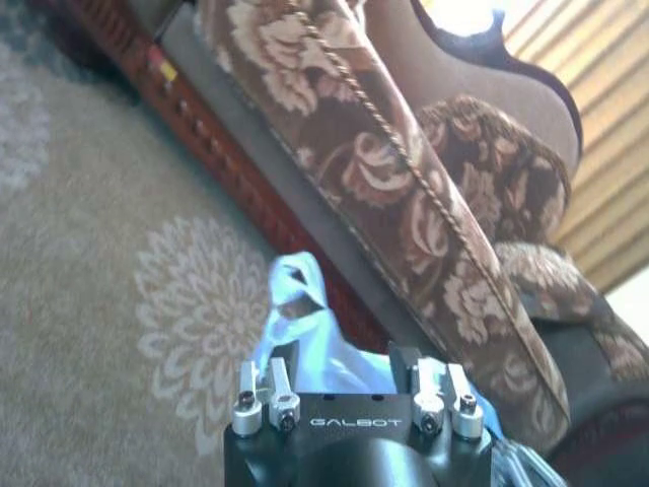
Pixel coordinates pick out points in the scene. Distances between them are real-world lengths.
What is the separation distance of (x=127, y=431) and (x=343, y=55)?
56.9 centimetres

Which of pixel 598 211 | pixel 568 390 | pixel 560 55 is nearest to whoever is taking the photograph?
pixel 568 390

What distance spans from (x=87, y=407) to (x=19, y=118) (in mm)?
381

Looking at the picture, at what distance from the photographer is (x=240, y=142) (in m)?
0.73

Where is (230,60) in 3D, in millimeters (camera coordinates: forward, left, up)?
(590, 175, 249)

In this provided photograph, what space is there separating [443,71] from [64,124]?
141.0 centimetres

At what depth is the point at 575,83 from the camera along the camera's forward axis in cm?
215.1

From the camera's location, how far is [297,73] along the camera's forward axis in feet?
1.96

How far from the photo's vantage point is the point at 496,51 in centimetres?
153.2

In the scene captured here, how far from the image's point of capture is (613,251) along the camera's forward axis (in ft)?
8.95

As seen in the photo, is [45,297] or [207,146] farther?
[207,146]

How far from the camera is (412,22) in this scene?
1420 millimetres

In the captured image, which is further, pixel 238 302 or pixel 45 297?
pixel 238 302

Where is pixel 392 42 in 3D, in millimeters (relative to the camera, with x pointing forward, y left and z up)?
(1377, -271, 640)

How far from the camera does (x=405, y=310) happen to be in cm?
89.3

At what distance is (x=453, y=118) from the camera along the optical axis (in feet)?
4.20

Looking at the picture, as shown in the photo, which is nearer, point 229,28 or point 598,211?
point 229,28

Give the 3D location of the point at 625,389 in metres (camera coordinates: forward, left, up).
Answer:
(1.021, -0.928, -0.336)

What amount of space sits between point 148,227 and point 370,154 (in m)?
0.45

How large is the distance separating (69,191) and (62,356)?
22.8 centimetres

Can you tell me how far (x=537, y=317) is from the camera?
44.96 inches

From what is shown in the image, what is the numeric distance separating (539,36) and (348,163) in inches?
81.38

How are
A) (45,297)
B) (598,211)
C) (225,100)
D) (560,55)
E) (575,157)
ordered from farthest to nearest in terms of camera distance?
(598,211)
(560,55)
(575,157)
(225,100)
(45,297)
